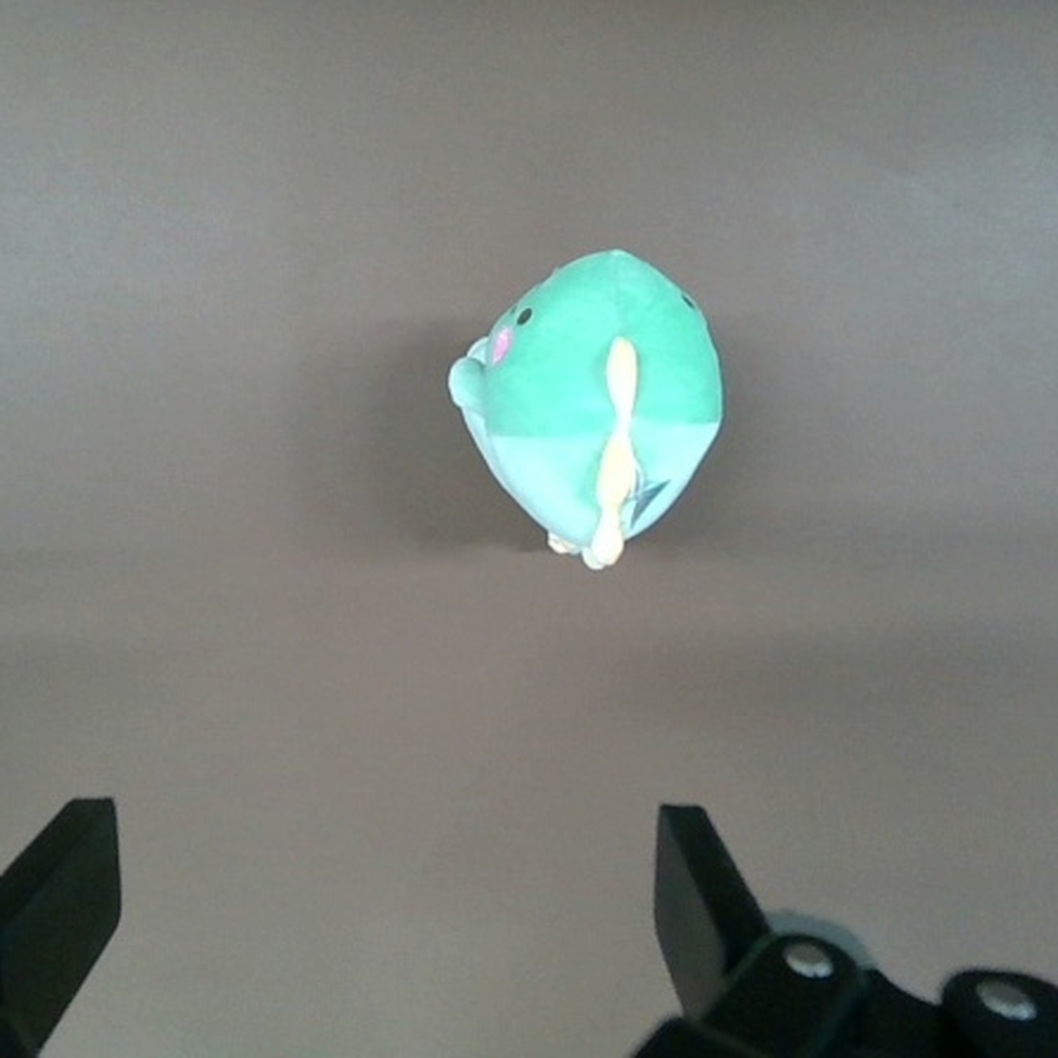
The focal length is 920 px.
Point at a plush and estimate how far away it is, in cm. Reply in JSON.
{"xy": [589, 394], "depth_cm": 36.4}
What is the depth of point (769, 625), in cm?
55.9
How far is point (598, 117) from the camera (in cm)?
51.7
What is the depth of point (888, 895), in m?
0.583
